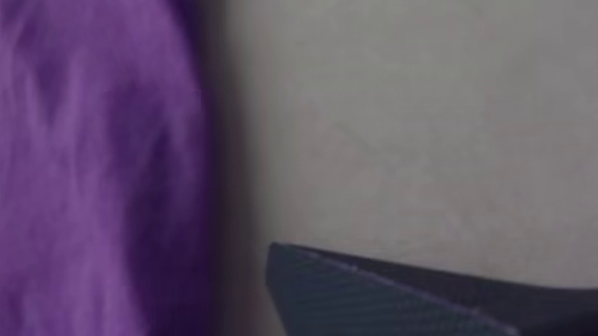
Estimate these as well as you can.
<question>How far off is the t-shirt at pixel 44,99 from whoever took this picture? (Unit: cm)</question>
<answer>16 centimetres</answer>
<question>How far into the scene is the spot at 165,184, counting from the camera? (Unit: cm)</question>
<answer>15 centimetres</answer>
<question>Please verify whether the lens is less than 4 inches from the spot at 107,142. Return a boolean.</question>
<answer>false</answer>
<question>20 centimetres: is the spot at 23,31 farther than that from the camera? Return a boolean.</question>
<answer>false</answer>
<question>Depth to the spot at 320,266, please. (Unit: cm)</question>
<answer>10 centimetres</answer>
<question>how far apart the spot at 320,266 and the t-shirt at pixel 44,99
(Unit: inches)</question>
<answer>5 inches</answer>
